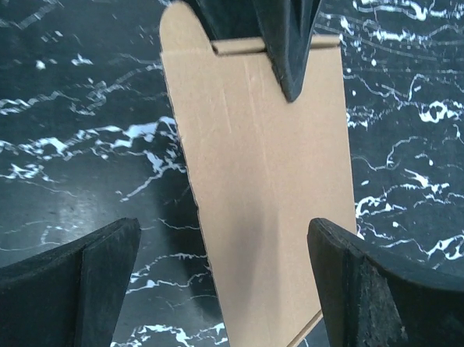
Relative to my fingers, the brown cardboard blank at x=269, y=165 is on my right.
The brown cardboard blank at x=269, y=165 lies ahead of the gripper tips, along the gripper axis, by 4 centimetres.
